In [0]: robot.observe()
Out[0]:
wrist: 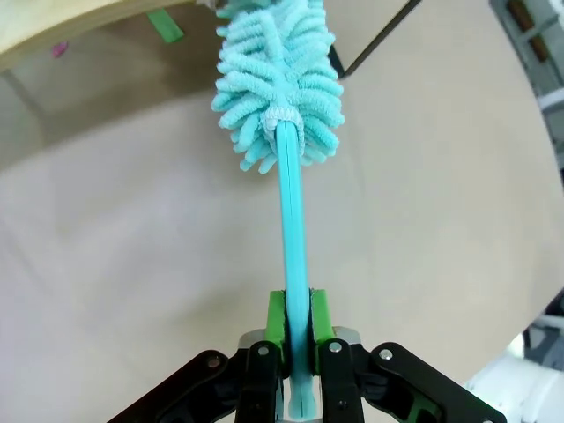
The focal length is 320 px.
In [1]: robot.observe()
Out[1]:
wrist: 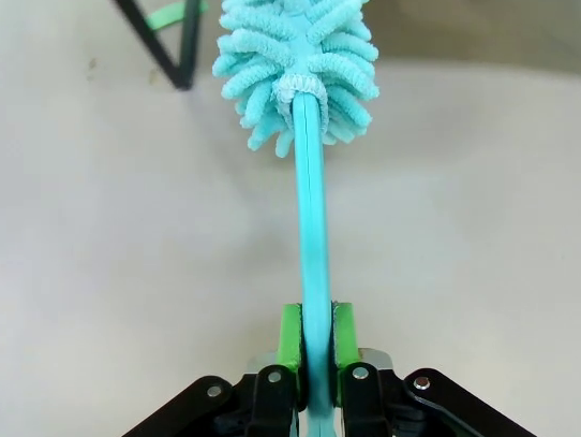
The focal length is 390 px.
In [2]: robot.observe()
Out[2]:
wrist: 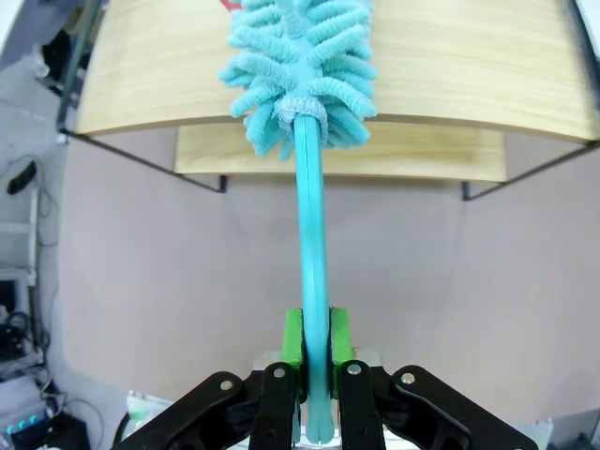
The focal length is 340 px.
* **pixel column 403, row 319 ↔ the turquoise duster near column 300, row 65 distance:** 45.5 cm
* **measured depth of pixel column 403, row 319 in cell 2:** 50.9 cm
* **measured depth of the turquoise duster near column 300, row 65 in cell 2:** 13.6 cm
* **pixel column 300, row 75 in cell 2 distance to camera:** 13.5 cm
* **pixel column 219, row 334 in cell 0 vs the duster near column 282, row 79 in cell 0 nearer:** the duster near column 282, row 79 in cell 0
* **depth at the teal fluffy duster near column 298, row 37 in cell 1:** 13.4 cm
